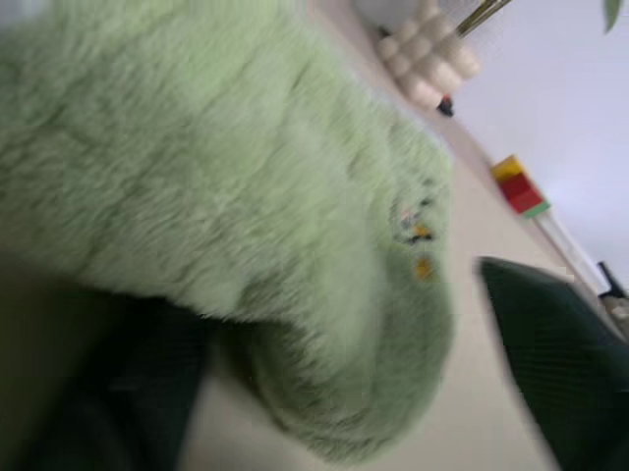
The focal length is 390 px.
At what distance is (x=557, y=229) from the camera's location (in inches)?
26.15

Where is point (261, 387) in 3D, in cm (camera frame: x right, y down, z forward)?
(-1.2, 3.3, 8.6)

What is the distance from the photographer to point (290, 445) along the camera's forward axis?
3.33 inches

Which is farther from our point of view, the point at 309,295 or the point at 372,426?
the point at 372,426

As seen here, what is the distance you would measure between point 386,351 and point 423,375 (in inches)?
0.42

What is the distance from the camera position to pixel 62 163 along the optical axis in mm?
57

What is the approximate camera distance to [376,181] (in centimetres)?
11.6

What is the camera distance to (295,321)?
64mm

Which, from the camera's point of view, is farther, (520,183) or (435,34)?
(520,183)

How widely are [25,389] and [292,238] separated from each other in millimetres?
50

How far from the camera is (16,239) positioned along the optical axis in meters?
0.061

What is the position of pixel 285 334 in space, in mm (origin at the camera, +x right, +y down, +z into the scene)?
(-5, 17, 67)

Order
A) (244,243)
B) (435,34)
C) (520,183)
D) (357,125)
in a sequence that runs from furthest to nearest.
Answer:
1. (520,183)
2. (435,34)
3. (357,125)
4. (244,243)

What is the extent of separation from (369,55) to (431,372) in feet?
1.325

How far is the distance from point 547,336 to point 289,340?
49mm

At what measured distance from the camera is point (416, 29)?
0.437 m

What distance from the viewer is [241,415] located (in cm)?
8.1

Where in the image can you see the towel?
[247,206]
